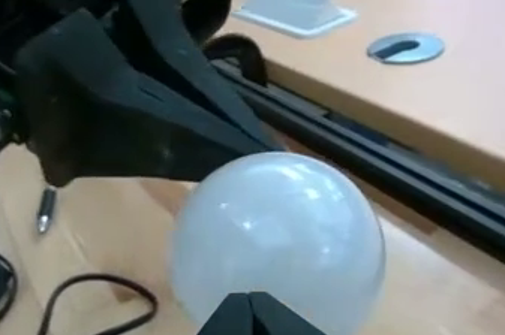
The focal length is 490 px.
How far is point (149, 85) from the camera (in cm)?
14.8
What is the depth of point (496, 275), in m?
0.274
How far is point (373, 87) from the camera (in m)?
0.449
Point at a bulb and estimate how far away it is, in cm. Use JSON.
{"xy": [279, 235], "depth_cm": 12.7}
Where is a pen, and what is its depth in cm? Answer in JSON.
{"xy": [45, 210], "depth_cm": 40.6}
